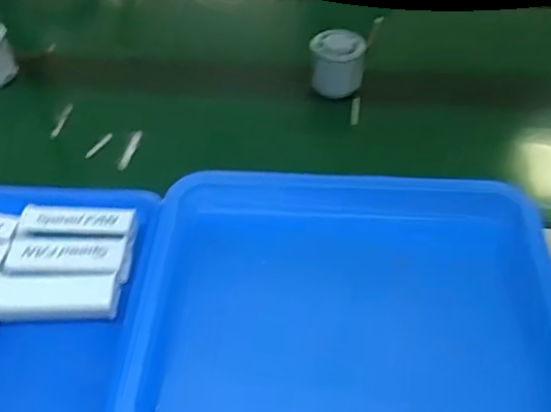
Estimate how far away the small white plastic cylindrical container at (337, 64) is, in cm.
69.3
